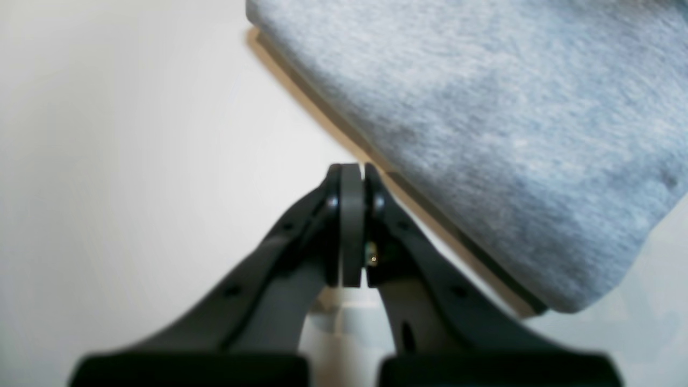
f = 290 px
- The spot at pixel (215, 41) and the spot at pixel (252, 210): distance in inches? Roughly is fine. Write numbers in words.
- Four inches
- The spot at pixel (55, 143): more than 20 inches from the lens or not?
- No
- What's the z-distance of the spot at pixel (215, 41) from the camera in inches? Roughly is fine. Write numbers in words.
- Seven inches
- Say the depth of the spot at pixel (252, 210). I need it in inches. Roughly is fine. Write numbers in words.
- Seven inches
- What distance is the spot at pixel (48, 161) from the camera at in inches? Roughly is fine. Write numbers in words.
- Eight inches
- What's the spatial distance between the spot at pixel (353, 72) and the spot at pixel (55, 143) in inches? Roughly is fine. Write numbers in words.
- Eight inches
